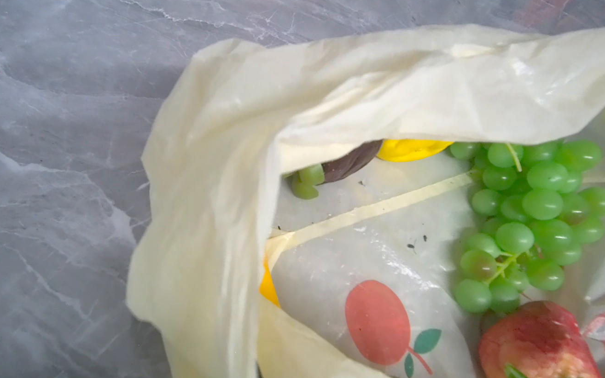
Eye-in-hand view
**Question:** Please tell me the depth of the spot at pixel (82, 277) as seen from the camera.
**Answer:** 14cm, roughly.

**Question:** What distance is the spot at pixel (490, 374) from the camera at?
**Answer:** It's about 19cm away.

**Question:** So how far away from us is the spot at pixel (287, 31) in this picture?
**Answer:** That's 28cm.

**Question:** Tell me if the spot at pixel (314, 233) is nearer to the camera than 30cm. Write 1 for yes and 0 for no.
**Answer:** 1

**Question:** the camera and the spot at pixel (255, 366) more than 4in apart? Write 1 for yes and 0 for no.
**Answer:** 0

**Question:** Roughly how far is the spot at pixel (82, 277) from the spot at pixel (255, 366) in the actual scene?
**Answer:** That's roughly 12cm.

